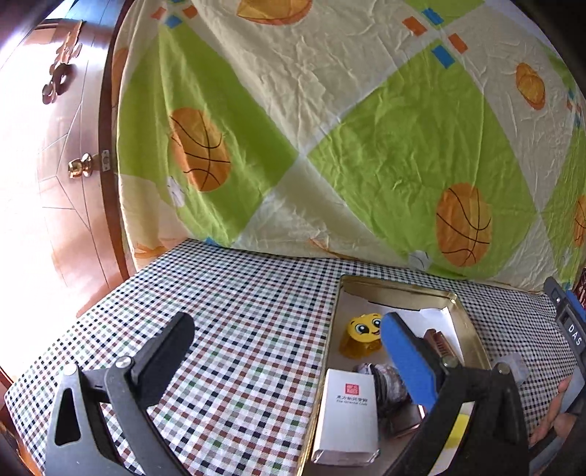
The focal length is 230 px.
[request] How do point (230, 409) and point (396, 164) compare, which is closer to the camera?
A) point (230, 409)
B) point (396, 164)
[reply] A
[request] How far off is point (332, 301) from whoever took this picture?
A) 332 millimeters
B) 148 millimeters
C) 222 millimeters
[reply] A
[request] what is distance between point (396, 164) and point (455, 206)
A) 30 millimeters
B) 64 millimeters
C) 136 millimeters
D) 290 millimeters
[reply] C
[request] Estimate depth: point (455, 206).
A) 1154 millimeters
B) 158 millimeters
C) 595 millimeters
D) 307 millimeters
[reply] D
